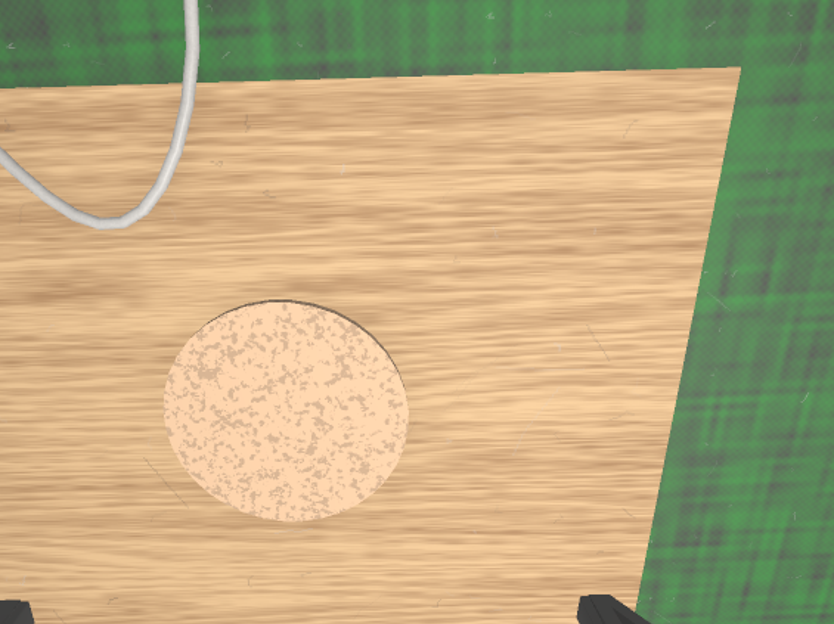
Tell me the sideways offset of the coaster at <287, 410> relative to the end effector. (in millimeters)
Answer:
18 millimeters to the left
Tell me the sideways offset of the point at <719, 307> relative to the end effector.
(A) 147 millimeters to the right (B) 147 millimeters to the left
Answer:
(A) 147 millimeters to the right
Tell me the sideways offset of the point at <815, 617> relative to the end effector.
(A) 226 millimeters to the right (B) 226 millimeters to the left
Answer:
(A) 226 millimeters to the right
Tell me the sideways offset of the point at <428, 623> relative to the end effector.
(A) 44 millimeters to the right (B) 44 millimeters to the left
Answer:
(A) 44 millimeters to the right
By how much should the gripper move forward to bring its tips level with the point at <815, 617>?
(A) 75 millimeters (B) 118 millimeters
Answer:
(B) 118 millimeters
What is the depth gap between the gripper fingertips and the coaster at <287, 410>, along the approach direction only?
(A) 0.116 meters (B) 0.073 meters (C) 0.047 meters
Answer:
(A) 0.116 meters
